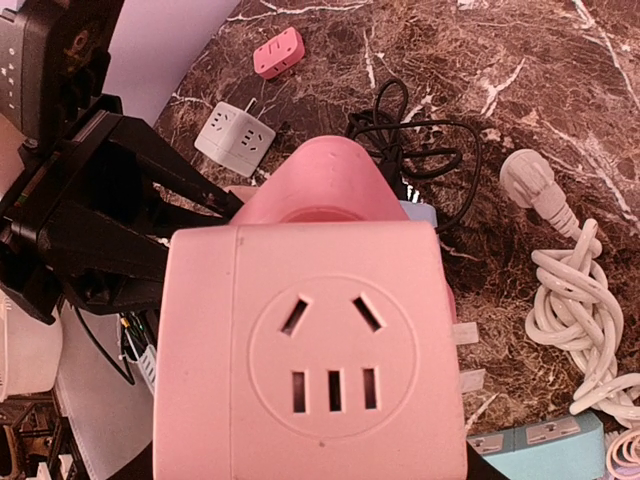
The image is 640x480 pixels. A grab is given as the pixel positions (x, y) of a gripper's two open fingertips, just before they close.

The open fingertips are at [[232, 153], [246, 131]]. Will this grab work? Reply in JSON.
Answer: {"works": false, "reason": "too_narrow"}

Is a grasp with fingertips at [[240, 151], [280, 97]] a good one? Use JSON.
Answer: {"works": false, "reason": "finger_hits_object"}

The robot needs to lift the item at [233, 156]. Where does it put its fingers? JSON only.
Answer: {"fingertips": [[219, 167], [254, 113]]}

